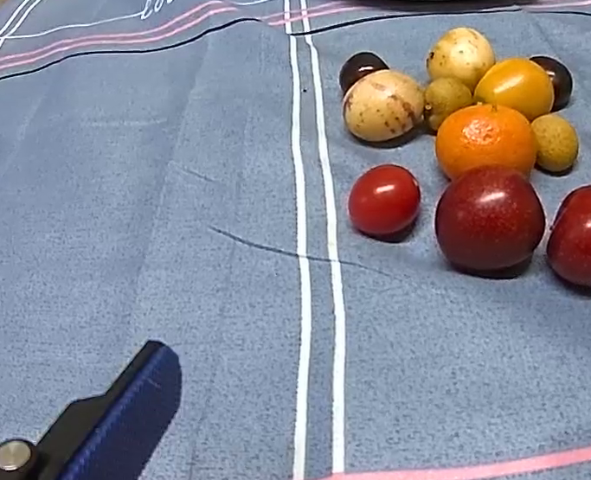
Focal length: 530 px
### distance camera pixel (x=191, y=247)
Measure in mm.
~233 mm

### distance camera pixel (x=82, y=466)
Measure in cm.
~7.5 cm

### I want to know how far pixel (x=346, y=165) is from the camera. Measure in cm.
~24.9 cm

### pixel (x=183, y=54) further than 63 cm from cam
no

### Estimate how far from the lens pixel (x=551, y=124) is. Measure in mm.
~220 mm

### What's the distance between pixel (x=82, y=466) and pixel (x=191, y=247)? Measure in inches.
~6.4 in

